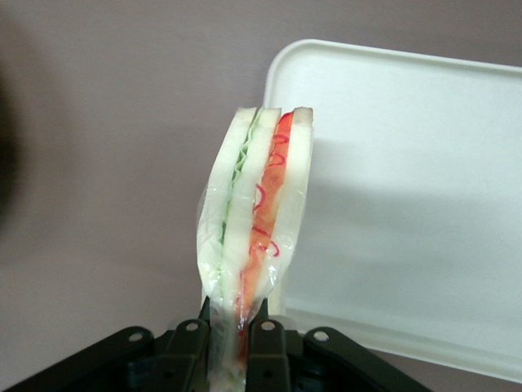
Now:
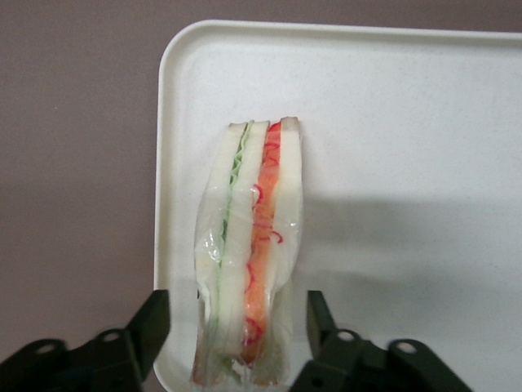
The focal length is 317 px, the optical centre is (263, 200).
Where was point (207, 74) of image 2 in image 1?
[303, 79]
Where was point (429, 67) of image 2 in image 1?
[473, 88]
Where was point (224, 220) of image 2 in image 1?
moved
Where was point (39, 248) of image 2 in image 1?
[154, 200]
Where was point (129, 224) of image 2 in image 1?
hidden
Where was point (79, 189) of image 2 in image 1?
[191, 157]
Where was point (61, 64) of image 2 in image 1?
[188, 61]
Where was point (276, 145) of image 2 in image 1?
moved
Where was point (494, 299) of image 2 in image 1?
[498, 265]
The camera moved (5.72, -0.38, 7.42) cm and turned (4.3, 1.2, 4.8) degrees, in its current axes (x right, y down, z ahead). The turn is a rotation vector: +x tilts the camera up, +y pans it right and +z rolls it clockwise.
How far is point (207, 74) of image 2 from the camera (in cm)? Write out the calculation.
In image 1: (303, 79)
Lens distortion: small
Corrected for the turn = (303, 79) rotated by (-4.3, -1.2, -4.8) degrees = (286, 103)
Parallax in x = 286 - 207 = 79 px
Pixels from centre = 286 - 263 = 23 px
Depth = (focal length * move right - pixels from centre * move ahead) / parallax = (317 * 5.72 - 23 * 7.42) / 79 = (1813.24 - 170.66) / 79 = 1642.58 / 79 = 20.8 cm
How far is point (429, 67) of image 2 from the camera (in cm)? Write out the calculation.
In image 1: (473, 88)
Lens distortion: small
Corrected for the turn = (473, 88) rotated by (-4.3, -1.2, -4.8) degrees = (450, 99)
Parallax in y = 99 - 67 = 32 px
Pixels from centre = 99 - 200 = -101 px
Depth = (focal length * move down - pixels from centre * move ahead) / parallax = (317 * (-0.38) - (-101) * 7.42) / 32 = (-120.46 - (-749.42)) / 32 = 628.96 / 32 = 19.7 cm
